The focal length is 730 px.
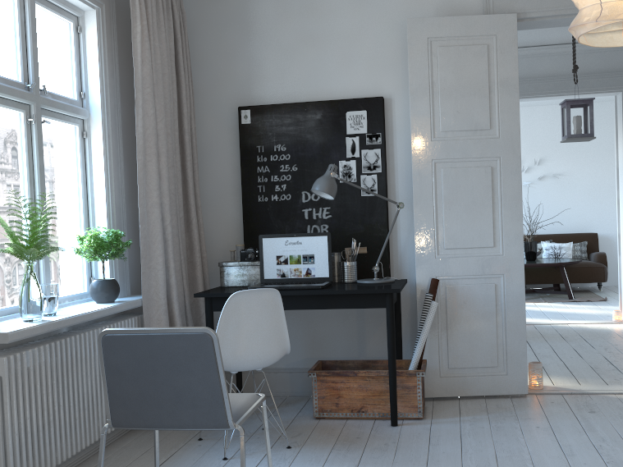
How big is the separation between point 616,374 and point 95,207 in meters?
3.61

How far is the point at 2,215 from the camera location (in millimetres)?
3333

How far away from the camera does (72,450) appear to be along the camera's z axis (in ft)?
10.9

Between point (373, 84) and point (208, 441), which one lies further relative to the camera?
point (373, 84)

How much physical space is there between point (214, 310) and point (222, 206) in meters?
0.96

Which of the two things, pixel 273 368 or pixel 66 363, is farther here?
pixel 273 368

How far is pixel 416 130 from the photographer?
4450mm

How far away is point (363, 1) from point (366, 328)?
210 cm

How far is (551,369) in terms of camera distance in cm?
525

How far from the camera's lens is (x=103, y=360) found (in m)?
2.48

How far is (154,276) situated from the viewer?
411 centimetres

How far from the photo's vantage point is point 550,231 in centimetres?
1119

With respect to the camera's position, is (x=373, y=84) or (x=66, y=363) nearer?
(x=66, y=363)

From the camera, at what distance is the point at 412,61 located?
4446 mm

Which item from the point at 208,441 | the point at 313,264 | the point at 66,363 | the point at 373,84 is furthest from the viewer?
the point at 373,84

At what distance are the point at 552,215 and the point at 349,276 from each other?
7.65m

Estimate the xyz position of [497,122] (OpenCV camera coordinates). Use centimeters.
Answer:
(114, -67, 444)

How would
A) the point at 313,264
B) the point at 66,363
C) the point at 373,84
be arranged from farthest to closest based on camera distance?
the point at 373,84 → the point at 313,264 → the point at 66,363

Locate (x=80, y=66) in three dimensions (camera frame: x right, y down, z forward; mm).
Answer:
(-1268, -916, 4053)

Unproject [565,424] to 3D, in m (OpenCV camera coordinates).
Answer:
(1.35, 1.02, 3.83)

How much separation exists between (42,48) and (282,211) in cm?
173

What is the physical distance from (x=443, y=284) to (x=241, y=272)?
1.24m

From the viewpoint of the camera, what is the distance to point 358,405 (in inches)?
162
